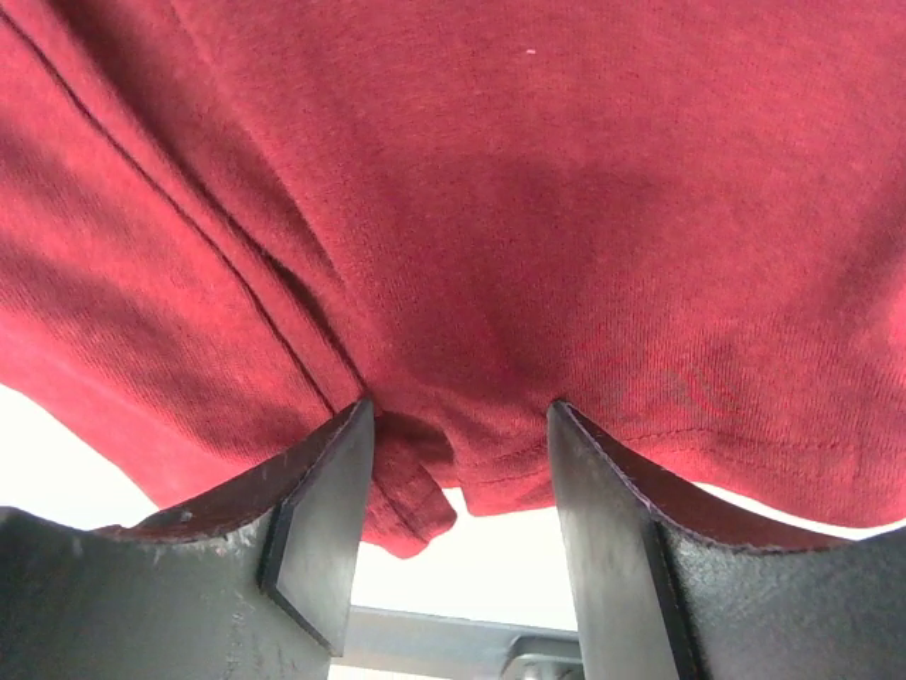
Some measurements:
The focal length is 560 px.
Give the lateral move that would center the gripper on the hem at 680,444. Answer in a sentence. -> The lateral move that lines the hand up with the hem at 680,444 is 0.060 m to the right.
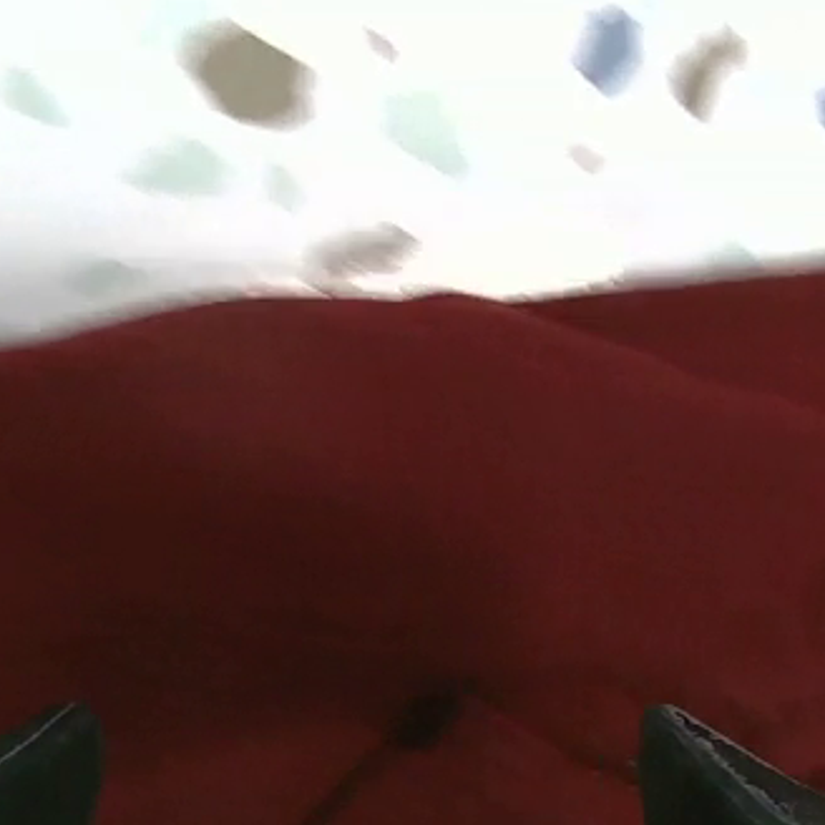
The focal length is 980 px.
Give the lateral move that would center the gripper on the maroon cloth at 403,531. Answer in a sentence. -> The lateral move that lines the hand up with the maroon cloth at 403,531 is 0.006 m to the right.
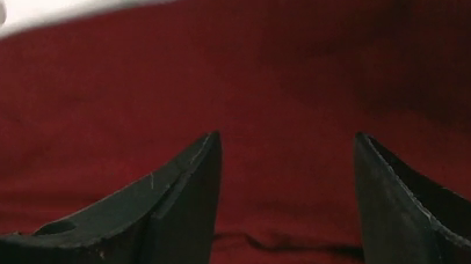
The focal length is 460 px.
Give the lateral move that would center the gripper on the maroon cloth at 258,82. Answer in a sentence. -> The lateral move that lines the hand up with the maroon cloth at 258,82 is 0.011 m to the left.
